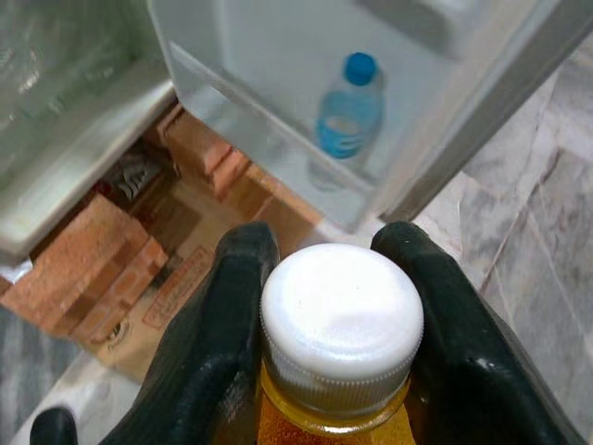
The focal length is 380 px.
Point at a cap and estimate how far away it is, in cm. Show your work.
Position in the image: (343, 317)
Opposite edges: (342, 244), (342, 417)
Size in pixels = 417 - 244 = 173 px
Real size ~ 3.1 cm
Depth = focal length * real size / size in pixels = 380 * 3.1 / 173 = 6.8 cm
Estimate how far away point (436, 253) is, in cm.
7.7
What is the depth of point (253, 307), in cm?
6.5
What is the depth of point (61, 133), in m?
0.610
